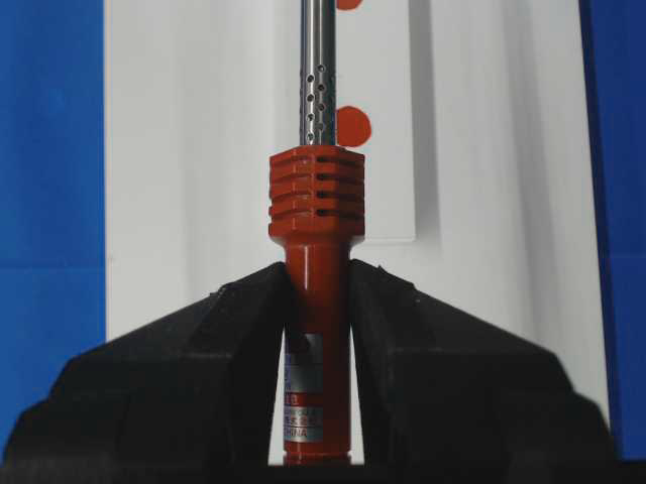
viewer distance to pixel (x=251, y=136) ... 12 inches
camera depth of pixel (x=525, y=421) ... 3 inches
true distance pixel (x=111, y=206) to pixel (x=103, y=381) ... 9 inches
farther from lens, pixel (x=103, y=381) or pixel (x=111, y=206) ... pixel (x=111, y=206)
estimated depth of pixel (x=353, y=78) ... 12 inches
